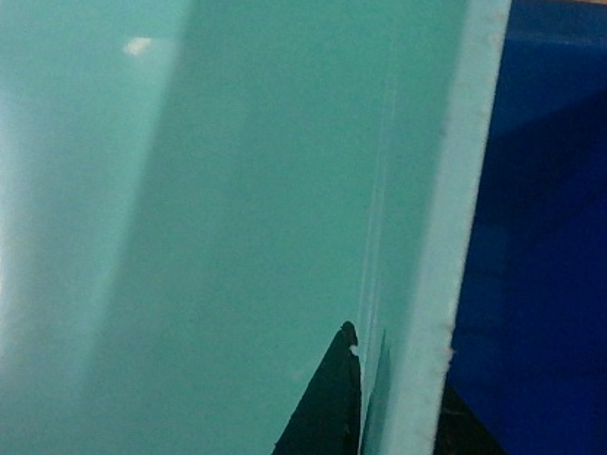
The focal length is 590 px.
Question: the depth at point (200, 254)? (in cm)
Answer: Around 15.5 centimeters.

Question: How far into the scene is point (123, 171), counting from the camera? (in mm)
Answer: It's roughly 158 millimeters from the lens.

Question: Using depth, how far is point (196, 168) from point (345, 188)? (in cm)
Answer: Close to 4.0 centimeters.

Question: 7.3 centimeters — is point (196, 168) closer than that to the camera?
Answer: Nope

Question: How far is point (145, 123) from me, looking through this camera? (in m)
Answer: Approximately 0.157 meters.

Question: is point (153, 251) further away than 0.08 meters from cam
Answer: Yep

